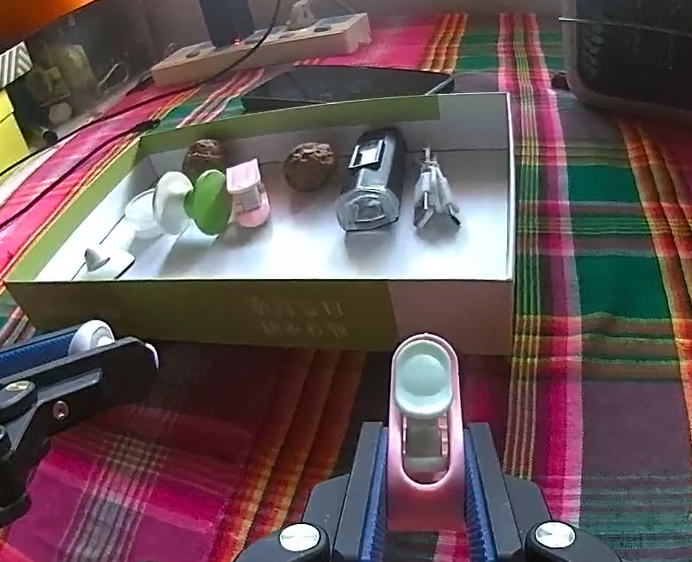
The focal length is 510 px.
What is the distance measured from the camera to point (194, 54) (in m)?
0.525

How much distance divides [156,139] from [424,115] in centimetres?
17.8

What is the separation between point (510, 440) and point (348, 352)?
0.222 ft

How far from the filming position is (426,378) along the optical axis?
12.2 centimetres

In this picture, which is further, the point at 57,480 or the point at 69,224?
the point at 69,224

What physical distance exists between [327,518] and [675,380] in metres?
0.127

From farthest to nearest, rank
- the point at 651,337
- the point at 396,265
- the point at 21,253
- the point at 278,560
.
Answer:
the point at 21,253, the point at 396,265, the point at 651,337, the point at 278,560

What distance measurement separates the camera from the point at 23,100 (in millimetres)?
581

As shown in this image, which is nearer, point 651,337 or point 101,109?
point 651,337

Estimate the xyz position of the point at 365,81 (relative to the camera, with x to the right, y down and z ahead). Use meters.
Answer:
(0.011, -0.150, 0.362)

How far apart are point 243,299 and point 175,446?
5.9 centimetres

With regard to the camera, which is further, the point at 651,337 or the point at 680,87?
the point at 680,87

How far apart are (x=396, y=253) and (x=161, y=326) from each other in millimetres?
104

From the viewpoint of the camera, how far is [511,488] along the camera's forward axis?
8.8cm

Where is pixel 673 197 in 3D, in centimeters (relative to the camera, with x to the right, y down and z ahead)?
(15.7, -4.4, 20.8)

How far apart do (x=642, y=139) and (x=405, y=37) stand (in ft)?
0.997

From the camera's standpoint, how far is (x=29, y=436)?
0.314ft

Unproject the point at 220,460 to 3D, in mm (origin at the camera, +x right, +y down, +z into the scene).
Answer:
(-44, 60, 163)

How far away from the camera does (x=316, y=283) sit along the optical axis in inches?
6.33

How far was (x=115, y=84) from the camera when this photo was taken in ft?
2.038

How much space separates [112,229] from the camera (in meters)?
0.298

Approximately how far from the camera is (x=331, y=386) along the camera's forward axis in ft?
0.577

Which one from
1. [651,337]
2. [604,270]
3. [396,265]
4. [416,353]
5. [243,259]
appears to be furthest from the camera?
[243,259]
